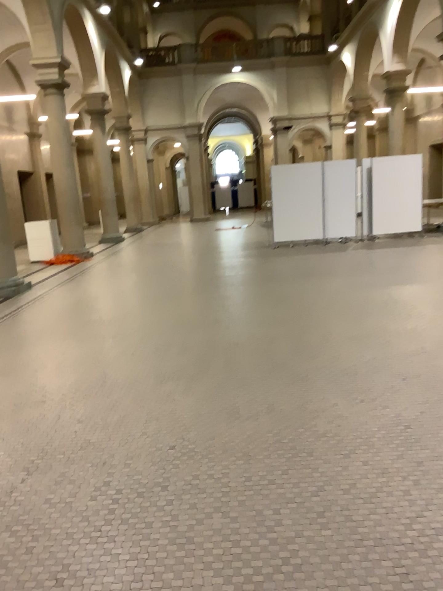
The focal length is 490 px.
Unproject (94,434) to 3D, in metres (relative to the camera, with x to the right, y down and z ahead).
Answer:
(-0.80, 0.92, 3.12)

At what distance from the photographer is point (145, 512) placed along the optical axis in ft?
7.62

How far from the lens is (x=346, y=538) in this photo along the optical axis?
6.79 feet

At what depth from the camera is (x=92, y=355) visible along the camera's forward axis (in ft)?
15.2

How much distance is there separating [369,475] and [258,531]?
0.68 metres

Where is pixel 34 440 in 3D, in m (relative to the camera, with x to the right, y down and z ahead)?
(-1.17, 0.96, 3.10)

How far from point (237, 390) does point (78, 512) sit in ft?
5.07

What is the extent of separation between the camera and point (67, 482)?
2615 millimetres

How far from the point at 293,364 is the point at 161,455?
1589 mm

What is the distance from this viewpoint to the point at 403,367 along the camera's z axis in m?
3.85

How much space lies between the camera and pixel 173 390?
12.2 feet

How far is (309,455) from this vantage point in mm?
2719

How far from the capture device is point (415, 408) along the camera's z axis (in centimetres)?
315

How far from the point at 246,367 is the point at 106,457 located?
1555 mm

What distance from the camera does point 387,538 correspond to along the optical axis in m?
2.06

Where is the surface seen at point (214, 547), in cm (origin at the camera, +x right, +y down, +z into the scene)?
(-3, 109, 208)

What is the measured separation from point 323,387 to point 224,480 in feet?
4.25
